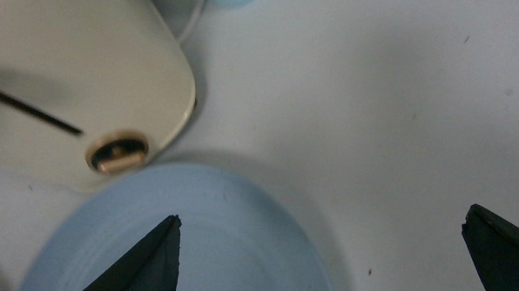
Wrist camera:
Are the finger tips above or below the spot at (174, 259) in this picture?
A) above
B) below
A
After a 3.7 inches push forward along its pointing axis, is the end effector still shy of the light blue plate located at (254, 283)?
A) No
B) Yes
A
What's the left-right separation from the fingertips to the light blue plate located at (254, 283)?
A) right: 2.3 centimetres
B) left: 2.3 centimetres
B
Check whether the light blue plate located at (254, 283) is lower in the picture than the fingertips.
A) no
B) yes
B
